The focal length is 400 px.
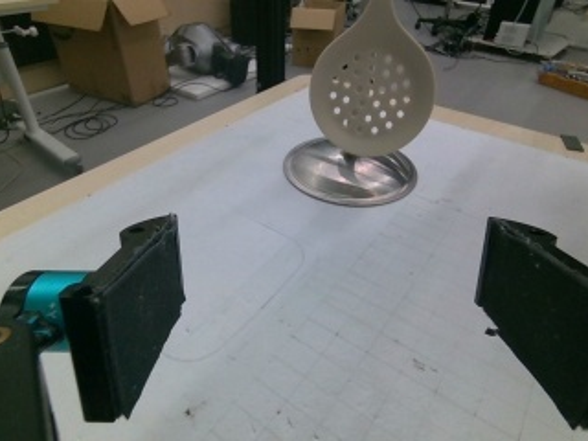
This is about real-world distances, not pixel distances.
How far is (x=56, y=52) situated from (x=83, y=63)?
0.945 ft

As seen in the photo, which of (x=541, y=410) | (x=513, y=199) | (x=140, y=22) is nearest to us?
(x=541, y=410)

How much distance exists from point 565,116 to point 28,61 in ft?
9.675

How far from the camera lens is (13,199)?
145.9 centimetres

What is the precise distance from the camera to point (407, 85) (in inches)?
12.69

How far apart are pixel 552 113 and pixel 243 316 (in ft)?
8.245

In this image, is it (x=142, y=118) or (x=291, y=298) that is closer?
(x=291, y=298)

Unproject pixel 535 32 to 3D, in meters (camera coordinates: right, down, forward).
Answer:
(1.845, -1.439, 3.037)

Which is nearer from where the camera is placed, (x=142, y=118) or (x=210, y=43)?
(x=142, y=118)

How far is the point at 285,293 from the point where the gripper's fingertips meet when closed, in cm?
19.8

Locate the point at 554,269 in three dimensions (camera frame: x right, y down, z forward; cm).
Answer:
(4.9, 0.9, 7.5)

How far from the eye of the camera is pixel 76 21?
1882 millimetres

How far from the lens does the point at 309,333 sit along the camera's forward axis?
0.909 feet

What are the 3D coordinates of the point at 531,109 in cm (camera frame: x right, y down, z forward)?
(134.5, -62.9, 225.2)

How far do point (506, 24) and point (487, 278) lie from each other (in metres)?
3.609

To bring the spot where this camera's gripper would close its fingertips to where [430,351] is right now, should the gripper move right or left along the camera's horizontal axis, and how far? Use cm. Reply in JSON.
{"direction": "right", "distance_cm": 8.3}

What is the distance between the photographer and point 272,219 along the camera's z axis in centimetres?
37.5

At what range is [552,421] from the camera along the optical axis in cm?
23.3

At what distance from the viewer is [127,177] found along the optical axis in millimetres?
422

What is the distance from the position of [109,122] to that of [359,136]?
196.9cm

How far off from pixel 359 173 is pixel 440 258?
0.140 m

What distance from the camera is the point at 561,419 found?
0.770 feet

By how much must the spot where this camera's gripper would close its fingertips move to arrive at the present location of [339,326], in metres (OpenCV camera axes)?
(0.023, 0.067, 0.169)

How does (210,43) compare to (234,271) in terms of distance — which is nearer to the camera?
(234,271)

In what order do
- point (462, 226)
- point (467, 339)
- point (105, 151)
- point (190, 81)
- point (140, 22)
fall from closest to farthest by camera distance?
point (467, 339)
point (462, 226)
point (105, 151)
point (140, 22)
point (190, 81)

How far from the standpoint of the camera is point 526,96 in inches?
94.66

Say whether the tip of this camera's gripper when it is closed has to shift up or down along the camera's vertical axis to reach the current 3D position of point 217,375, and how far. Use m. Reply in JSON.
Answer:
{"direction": "down", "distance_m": 0.090}
